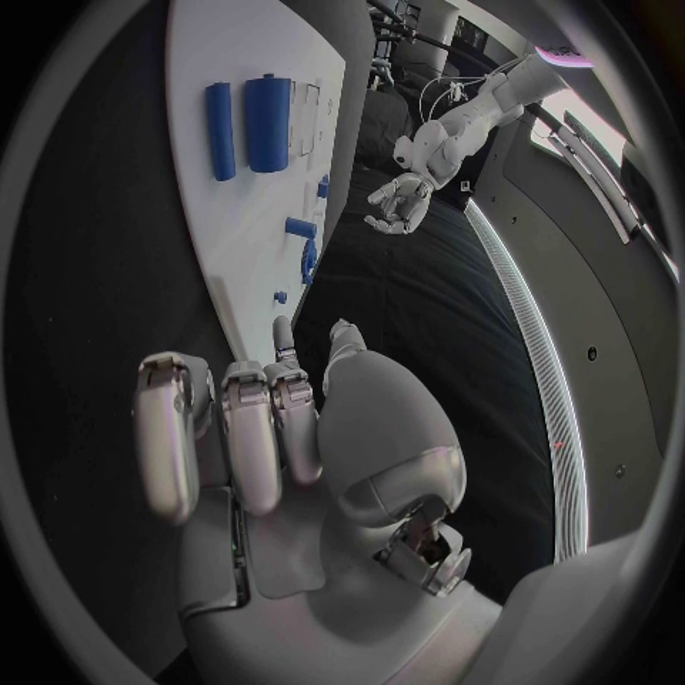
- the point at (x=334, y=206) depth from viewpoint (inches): 23.0
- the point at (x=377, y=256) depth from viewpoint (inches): 52.1
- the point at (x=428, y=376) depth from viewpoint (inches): 37.3
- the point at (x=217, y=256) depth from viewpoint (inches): 4.7
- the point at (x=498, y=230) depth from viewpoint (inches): 69.7
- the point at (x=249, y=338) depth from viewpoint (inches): 7.2
